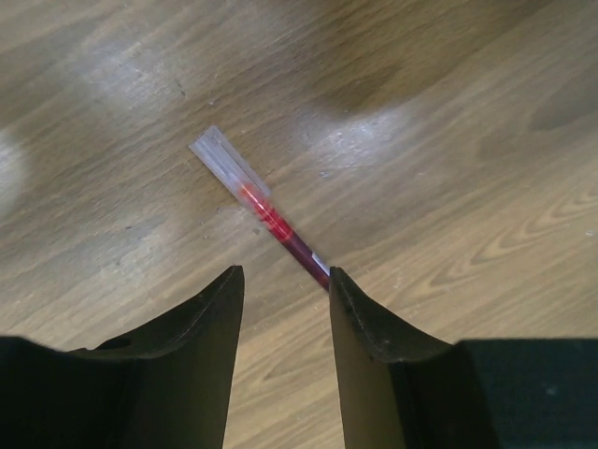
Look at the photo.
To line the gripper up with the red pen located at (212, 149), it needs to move 3.5cm to the left.
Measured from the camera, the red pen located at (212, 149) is 16.9cm away.
